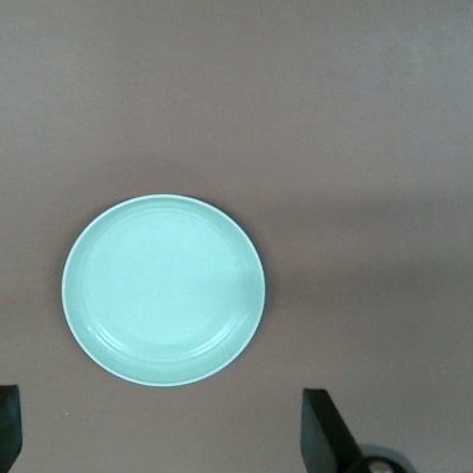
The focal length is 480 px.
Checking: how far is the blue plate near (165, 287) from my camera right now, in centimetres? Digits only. 49.5
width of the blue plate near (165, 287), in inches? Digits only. 7.9
